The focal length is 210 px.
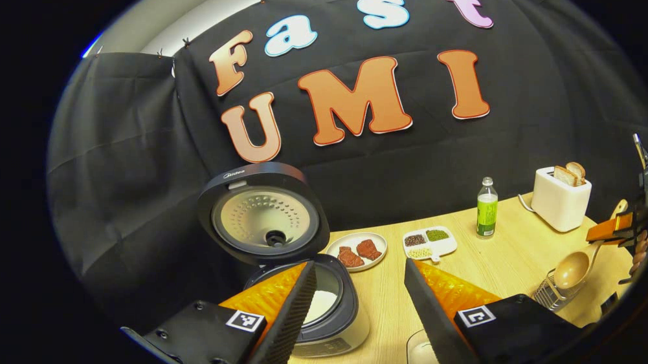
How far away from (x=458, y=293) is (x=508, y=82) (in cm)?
80.6

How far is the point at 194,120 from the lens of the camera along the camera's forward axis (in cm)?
91.2

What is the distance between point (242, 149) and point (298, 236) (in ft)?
2.173

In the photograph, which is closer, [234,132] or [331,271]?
[331,271]

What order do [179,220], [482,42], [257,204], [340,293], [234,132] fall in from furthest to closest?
[234,132], [179,220], [482,42], [257,204], [340,293]

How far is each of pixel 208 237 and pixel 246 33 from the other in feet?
3.711

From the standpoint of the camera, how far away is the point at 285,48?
667 millimetres

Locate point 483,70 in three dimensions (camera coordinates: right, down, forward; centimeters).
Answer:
(53.0, -44.2, 45.1)

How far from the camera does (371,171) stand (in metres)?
0.730

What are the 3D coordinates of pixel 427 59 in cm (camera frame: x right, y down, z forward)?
(33.3, -47.1, 51.7)

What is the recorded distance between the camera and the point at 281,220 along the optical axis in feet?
1.251

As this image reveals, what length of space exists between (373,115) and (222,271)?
110.9cm

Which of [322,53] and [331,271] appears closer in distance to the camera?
[331,271]

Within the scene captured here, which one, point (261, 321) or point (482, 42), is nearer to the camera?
point (261, 321)

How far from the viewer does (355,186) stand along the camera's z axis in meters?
0.777

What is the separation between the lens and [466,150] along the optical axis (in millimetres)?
577

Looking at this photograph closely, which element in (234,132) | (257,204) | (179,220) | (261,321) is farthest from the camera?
(234,132)

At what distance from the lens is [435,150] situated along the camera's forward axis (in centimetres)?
62.1

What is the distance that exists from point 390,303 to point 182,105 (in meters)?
1.322

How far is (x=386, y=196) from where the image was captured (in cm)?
74.5

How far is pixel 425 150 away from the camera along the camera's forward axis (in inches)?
24.99

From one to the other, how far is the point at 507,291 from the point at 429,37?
0.895 meters

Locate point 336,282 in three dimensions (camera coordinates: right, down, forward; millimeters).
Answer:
(17, 217, 352)
